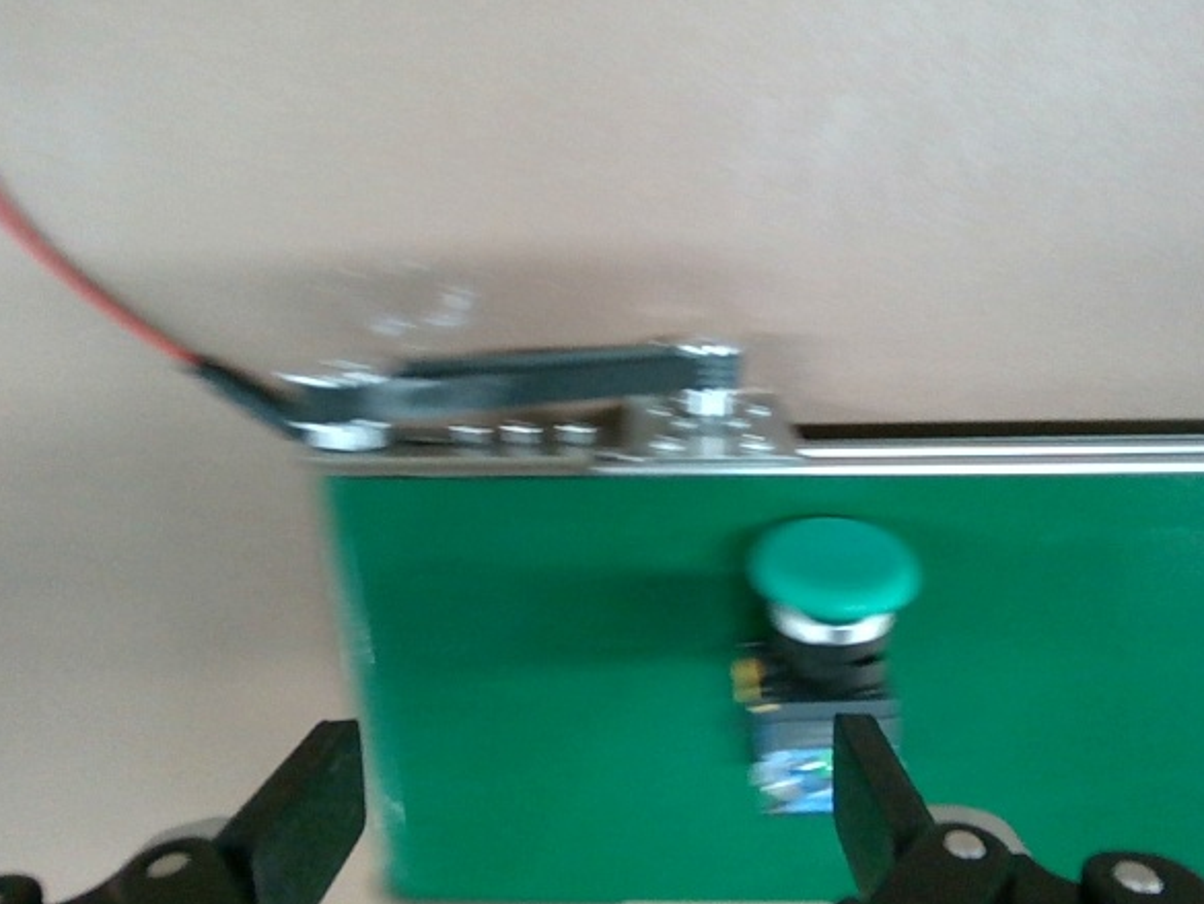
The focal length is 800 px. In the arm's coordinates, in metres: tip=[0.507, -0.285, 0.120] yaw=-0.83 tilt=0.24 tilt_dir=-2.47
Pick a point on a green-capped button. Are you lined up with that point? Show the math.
Green-capped button: pixel (840, 569)
Spot straight below the gripper: (618, 584)
Gap right in the image ≈ 0.059 m
Gap up in the image ≈ 0.010 m
Image right, in the arm's axes = (cos(yaw), sin(yaw)) = (cos(-0.83), sin(-0.83)) = (0.675, -0.738)
Image up, in the arm's axes = (-sin(yaw), cos(yaw)) = (0.738, 0.675)
Move = gap right × image right + gap up × image up = 0.059 × (0.675, -0.738) + 0.010 × (0.738, 0.675) = (0.047, -0.037) m
Goal = tip + move = (0.507, -0.285) + (0.047, -0.037) = (0.554, -0.322) m
Length of the move = √(0.047² + (-0.037)²) = 0.060 m
Lined up (within 0.02 m)? 0.060 ≥ 0.02, so no
